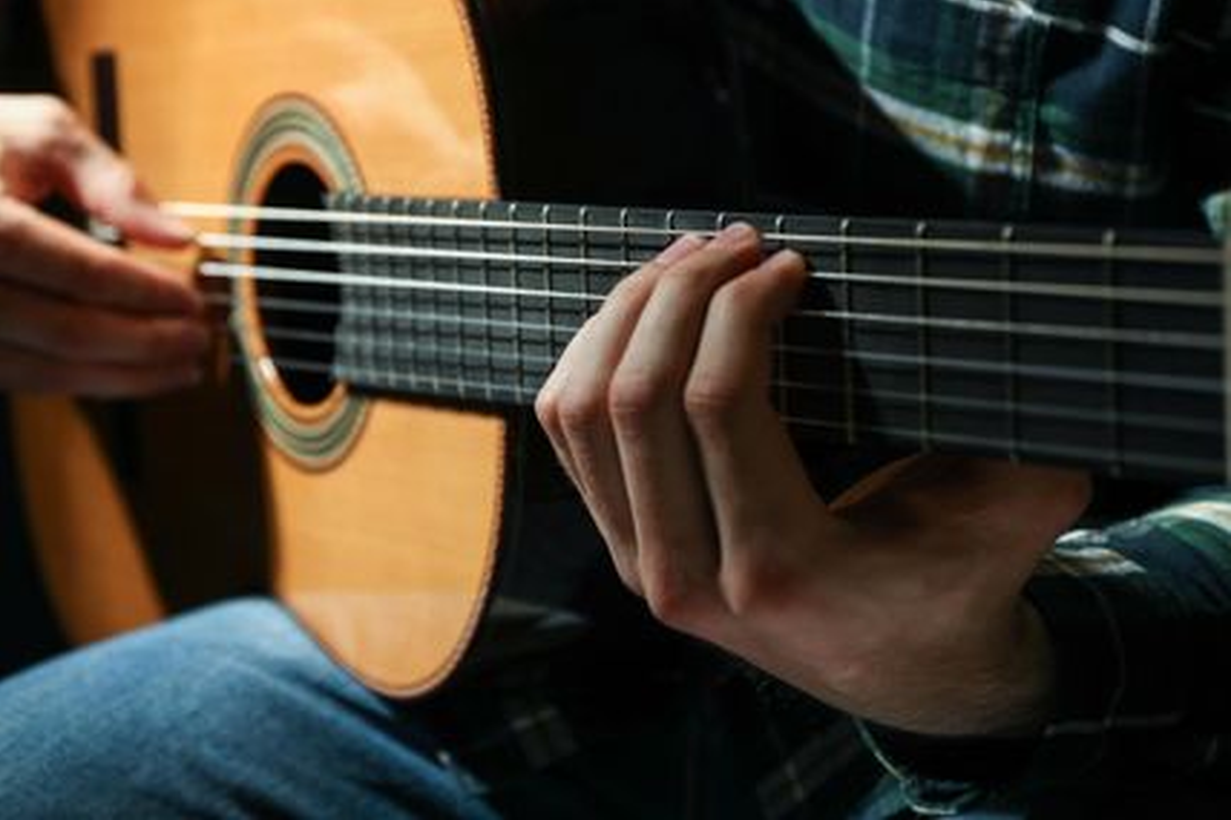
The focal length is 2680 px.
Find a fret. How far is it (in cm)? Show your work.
Pixel: (1111, 358)
Edges: (1108, 231), (1117, 476)
Span in the image = √((1117 - 1108)² + (476 - 231)²) = 245 px
Actual span ≈ 5.2 cm
Depth = focal length · actual span / span in the image = 2680 · 5.2 / 245 = 56.9 cm
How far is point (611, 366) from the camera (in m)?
0.63
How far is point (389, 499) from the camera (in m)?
0.80
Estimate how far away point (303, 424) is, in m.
0.85
